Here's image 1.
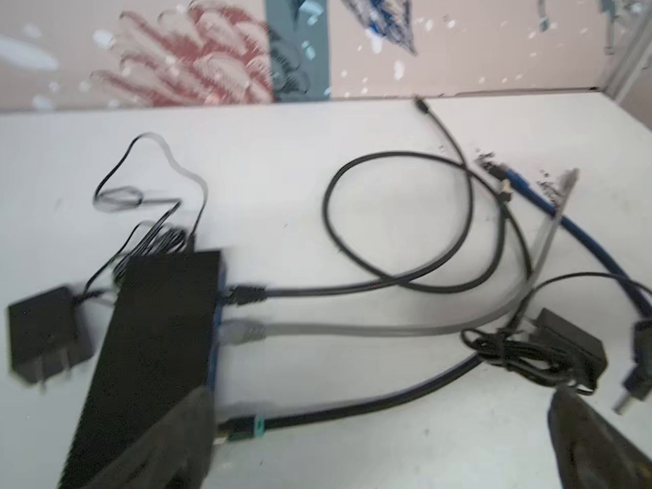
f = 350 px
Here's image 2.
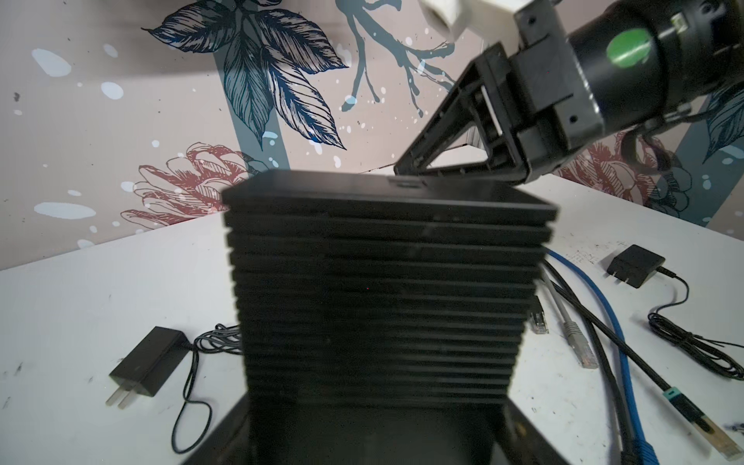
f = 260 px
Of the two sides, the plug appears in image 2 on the left.
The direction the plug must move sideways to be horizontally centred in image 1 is right.
